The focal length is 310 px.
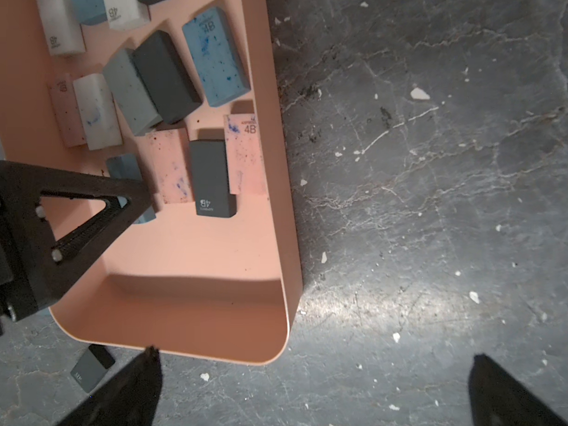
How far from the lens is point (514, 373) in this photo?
0.167 metres

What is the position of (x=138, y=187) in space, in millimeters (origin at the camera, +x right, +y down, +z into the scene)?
(-93, -16, 216)

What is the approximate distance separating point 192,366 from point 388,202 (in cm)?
20.4

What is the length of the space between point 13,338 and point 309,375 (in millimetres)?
324

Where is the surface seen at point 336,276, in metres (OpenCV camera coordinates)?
(0.034, 0.036, 0.195)

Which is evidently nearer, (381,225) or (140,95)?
(381,225)

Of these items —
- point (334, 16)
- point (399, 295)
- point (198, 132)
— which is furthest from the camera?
point (198, 132)

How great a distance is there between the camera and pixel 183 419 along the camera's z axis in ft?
0.956

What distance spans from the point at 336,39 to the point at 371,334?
0.164 m

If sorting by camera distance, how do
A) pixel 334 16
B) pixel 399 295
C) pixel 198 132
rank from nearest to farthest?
1. pixel 334 16
2. pixel 399 295
3. pixel 198 132

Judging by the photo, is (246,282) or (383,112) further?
(246,282)

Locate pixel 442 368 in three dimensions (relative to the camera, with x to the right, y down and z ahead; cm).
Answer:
(9.6, 8.6, 18.4)

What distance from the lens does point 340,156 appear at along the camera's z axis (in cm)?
17.4

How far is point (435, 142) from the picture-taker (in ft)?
0.498

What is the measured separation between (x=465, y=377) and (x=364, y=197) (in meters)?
0.116

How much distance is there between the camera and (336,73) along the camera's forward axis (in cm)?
16.3

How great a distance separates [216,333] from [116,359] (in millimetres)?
149

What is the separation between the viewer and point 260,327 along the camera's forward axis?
0.671 ft

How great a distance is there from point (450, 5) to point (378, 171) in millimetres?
82

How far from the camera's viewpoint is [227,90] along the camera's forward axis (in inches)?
7.07

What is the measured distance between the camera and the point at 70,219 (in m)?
0.247

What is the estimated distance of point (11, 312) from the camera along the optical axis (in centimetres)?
16.2
